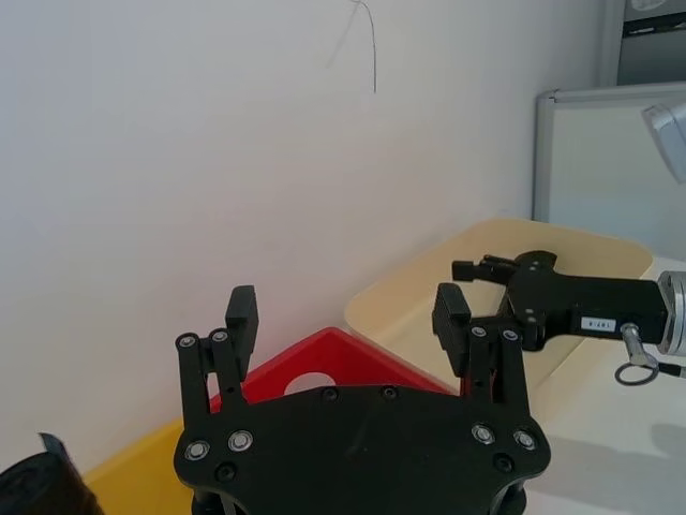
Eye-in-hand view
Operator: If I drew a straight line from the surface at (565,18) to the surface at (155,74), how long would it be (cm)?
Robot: 79.7 cm
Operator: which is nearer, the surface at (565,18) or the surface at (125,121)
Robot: The surface at (125,121)
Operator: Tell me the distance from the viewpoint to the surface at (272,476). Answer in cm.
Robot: 9.3 cm
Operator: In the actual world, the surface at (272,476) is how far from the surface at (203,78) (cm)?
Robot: 42.0 cm
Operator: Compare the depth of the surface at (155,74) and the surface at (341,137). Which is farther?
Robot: The surface at (341,137)
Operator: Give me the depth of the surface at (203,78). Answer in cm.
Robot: 42.1 cm
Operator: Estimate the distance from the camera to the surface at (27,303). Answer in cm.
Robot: 37.4 cm
